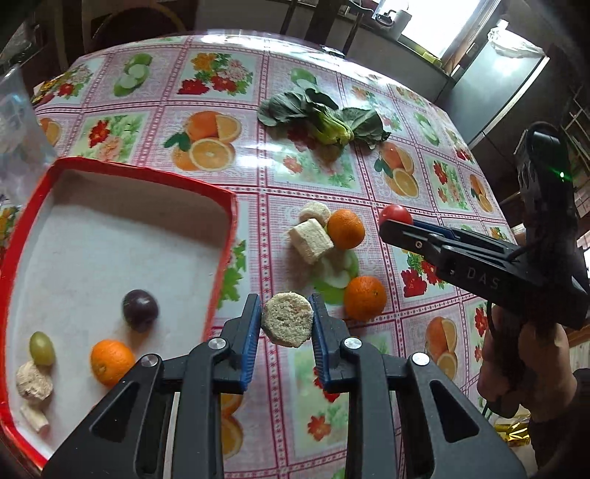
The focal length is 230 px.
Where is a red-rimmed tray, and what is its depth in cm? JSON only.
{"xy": [228, 235], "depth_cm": 15.7}
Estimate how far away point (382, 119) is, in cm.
30.0
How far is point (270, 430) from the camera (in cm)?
12.5
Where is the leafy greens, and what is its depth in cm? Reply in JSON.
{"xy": [325, 114], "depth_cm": 24.9}
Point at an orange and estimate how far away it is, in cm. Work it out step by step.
Pixel: (345, 228)
Endpoints: (335, 210), (356, 247)
Size in the image = sqrt((356 - 335)**2 + (247 - 210)**2) = 43 px
Real size ~ 3.6 cm
Depth = focal length * real size / size in the image = 230 * 3.6 / 43 = 19.3 cm
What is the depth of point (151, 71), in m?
0.20
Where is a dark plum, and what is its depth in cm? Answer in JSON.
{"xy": [140, 310], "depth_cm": 11.8}
